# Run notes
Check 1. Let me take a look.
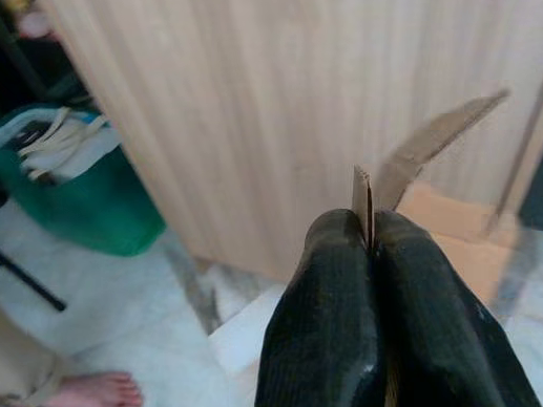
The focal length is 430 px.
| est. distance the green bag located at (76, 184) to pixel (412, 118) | 73.3 centimetres |
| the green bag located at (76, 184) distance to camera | 90.5 centimetres |
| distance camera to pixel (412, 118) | 42.7 centimetres |
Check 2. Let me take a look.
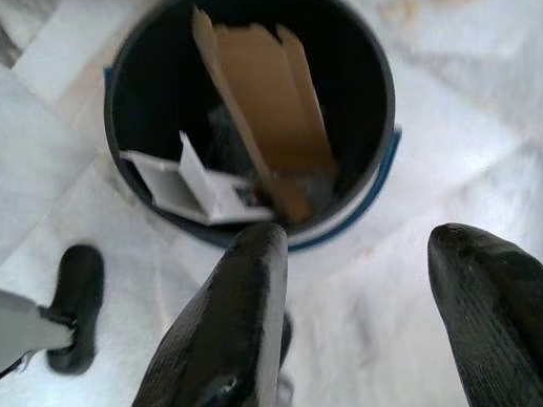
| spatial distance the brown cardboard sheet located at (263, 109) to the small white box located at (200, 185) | 19.7 centimetres |
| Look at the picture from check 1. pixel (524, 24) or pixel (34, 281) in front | Pixel (524, 24) |
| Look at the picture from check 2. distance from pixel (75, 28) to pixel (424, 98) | 62.2 centimetres |
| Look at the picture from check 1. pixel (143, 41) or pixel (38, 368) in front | Pixel (143, 41) |
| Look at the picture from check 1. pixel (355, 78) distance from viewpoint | 42.2 centimetres |
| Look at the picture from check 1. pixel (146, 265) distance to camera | 103.0 centimetres |
